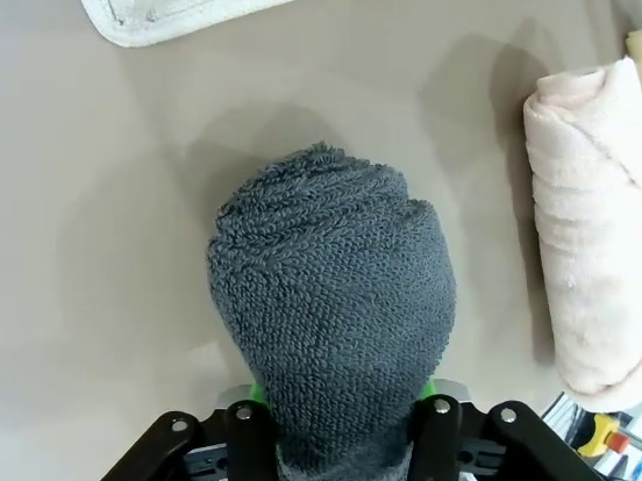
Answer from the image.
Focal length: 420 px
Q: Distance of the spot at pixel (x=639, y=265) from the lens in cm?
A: 17.4 cm
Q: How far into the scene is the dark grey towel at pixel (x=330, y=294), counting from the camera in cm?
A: 9.9 cm
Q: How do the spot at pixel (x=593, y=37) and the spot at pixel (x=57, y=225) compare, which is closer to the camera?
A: the spot at pixel (x=57, y=225)
